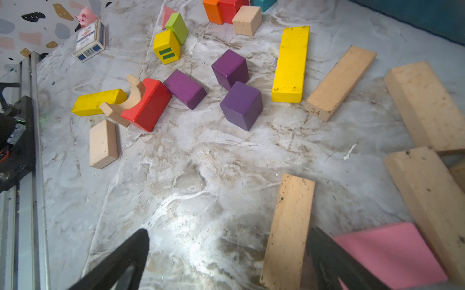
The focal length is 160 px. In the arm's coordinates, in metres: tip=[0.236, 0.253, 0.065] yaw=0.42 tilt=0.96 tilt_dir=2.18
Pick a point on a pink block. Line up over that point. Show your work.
Pink block: at (391, 250)
Where the gripper would land: (245, 235)
Offset right in the picture: about 0.093 m
Offset up in the picture: about -0.007 m
Picture right, in the arm's axes = (cos(yaw), sin(yaw)) = (cos(0.42), sin(0.42)) = (0.913, 0.408)
Picture up, in the arm's axes = (-sin(yaw), cos(yaw)) = (-0.408, 0.913)
Move = offset right * picture right + offset up * picture up = 0.093 * (0.913, 0.408) + (-0.007) * (-0.408, 0.913) = (0.088, 0.032) m
Target = tip + move = (0.236, 0.253) + (0.088, 0.032) = (0.324, 0.285) m
Length of the move = sqrt(0.088^2 + 0.032^2) = 0.094 m
Lined up before the move (within 0.02 m)? 0.094 >= 0.02, so no
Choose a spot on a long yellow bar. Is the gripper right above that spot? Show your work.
Long yellow bar: at (288, 85)
Where the gripper would land: (245, 235)
Offset right in the picture: about 0.053 m
Offset up in the picture: about 0.125 m
Picture right, in the arm's axes = (cos(yaw), sin(yaw)) = (cos(0.42), sin(0.42)) = (0.913, 0.408)
Picture up, in the arm's axes = (-sin(yaw), cos(yaw)) = (-0.408, 0.913)
Move = offset right * picture right + offset up * picture up = 0.053 * (0.913, 0.408) + 0.125 * (-0.408, 0.913) = (-0.003, 0.136) m
Target = tip + move = (0.236, 0.253) + (-0.003, 0.136) = (0.233, 0.389) m
Length of the move = sqrt((-0.003)^2 + 0.136^2) = 0.136 m
Lined up (within 0.02 m)? 0.136 >= 0.02, so no
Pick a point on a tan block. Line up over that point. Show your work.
Tan block: at (247, 18)
Where the gripper would land: (245, 235)
Offset right in the picture: about 0.019 m
Offset up in the picture: about 0.236 m
Picture right, in the arm's axes = (cos(yaw), sin(yaw)) = (cos(0.42), sin(0.42)) = (0.913, 0.408)
Picture up, in the arm's axes = (-sin(yaw), cos(yaw)) = (-0.408, 0.913)
Move = offset right * picture right + offset up * picture up = 0.019 * (0.913, 0.408) + 0.236 * (-0.408, 0.913) = (-0.079, 0.223) m
Target = tip + move = (0.236, 0.253) + (-0.079, 0.223) = (0.157, 0.476) m
Length of the move = sqrt((-0.079)^2 + 0.223^2) = 0.237 m
Lined up before the move (within 0.02 m)? 0.237 >= 0.02, so no
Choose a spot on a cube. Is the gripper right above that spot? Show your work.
Cube: at (241, 105)
Where the gripper would land: (245, 235)
Offset right in the picture: about 0.006 m (measured in the arm's xy plane; from this camera angle, the point appears left of the landing spot)
Offset up in the picture: about 0.102 m
Picture right, in the arm's axes = (cos(yaw), sin(yaw)) = (cos(0.42), sin(0.42)) = (0.913, 0.408)
Picture up, in the arm's axes = (-sin(yaw), cos(yaw)) = (-0.408, 0.913)
Move = offset right * picture right + offset up * picture up = 0.006 * (0.913, 0.408) + 0.102 * (-0.408, 0.913) = (-0.036, 0.096) m
Target = tip + move = (0.236, 0.253) + (-0.036, 0.096) = (0.200, 0.349) m
Length of the move = sqrt((-0.036)^2 + 0.096^2) = 0.103 m
Lined up (within 0.02 m)? 0.103 >= 0.02, so no
